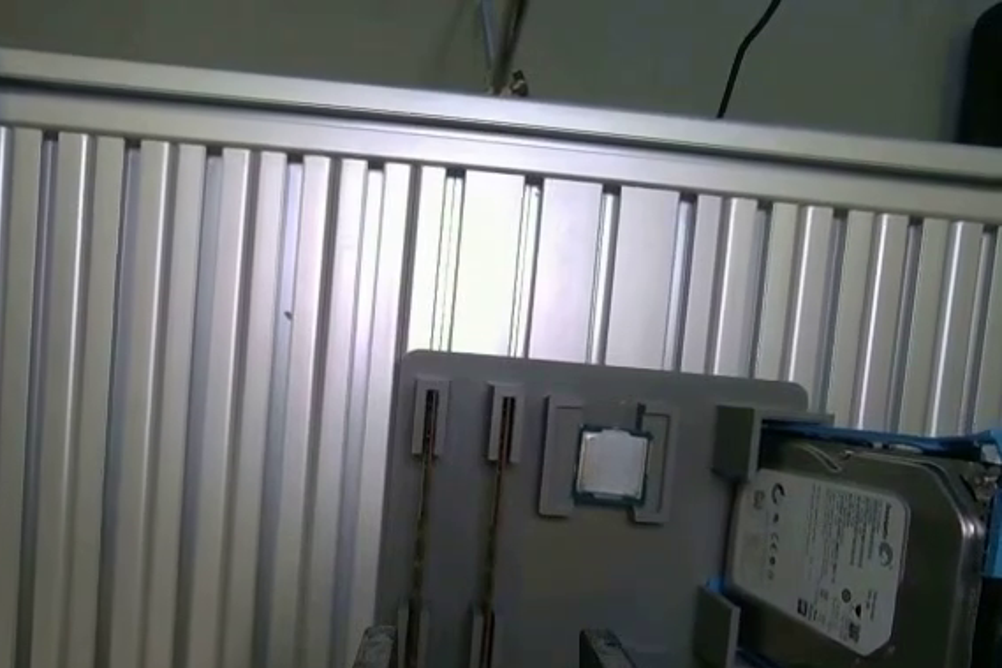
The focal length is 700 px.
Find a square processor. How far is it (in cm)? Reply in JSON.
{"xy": [613, 462], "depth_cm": 33.6}
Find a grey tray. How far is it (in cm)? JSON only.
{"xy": [580, 584], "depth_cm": 35.0}
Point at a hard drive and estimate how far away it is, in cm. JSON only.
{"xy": [842, 564], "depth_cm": 26.0}
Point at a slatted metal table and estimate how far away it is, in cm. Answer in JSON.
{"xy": [141, 459], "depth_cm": 34.7}
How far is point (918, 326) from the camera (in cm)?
35.7
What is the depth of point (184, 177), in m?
0.341
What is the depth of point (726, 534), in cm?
35.1
